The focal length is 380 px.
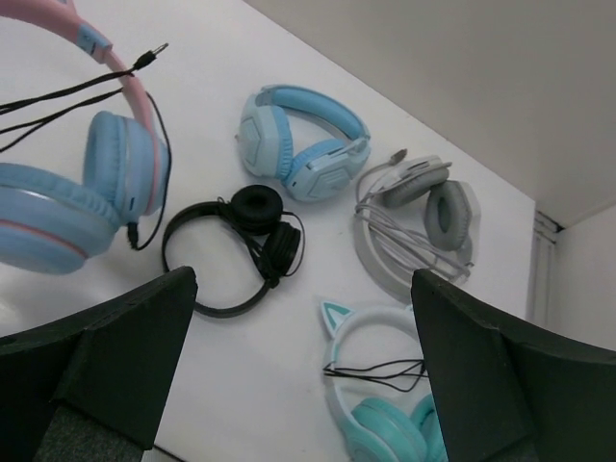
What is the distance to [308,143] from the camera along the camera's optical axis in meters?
0.628

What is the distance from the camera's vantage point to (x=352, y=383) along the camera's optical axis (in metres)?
0.463

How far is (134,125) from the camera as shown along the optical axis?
288 millimetres

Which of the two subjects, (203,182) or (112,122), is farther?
(203,182)

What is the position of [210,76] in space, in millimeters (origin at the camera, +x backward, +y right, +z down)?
(-616, -174, -249)

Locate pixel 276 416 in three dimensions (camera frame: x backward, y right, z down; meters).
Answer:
(-0.420, -0.044, 0.210)

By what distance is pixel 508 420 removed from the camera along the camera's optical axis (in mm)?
74

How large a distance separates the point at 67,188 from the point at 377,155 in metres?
0.529

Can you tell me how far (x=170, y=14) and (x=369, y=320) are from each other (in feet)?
1.984

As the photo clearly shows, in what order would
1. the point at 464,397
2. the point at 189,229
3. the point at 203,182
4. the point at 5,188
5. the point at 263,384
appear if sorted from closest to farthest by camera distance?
the point at 464,397 → the point at 5,188 → the point at 263,384 → the point at 189,229 → the point at 203,182

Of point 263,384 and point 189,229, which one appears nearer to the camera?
point 263,384

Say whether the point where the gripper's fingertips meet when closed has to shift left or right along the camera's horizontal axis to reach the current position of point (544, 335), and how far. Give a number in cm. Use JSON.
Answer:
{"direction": "right", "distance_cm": 5.7}

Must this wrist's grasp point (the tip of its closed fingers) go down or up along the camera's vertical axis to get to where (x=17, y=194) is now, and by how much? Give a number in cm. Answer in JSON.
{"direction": "up", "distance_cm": 3.9}

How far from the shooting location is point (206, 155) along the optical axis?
54.2 cm

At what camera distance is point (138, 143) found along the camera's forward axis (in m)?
0.280

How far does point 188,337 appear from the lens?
423mm

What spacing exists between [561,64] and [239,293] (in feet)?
2.025

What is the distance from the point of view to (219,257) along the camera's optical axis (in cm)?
47.9

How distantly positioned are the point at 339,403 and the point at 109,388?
1.212 ft

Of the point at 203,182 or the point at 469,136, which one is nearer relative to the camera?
the point at 203,182

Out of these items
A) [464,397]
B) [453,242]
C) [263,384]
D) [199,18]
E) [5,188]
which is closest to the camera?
[464,397]

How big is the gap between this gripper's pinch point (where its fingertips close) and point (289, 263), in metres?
0.306

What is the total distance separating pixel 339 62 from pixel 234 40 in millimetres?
209

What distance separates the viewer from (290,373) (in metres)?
0.447

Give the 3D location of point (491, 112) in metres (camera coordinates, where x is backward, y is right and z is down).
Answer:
(-0.706, 0.329, -0.219)

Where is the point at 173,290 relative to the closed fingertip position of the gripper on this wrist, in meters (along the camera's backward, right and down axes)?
(0.023, -0.042, 0.002)

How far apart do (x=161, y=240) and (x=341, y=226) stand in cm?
25.5
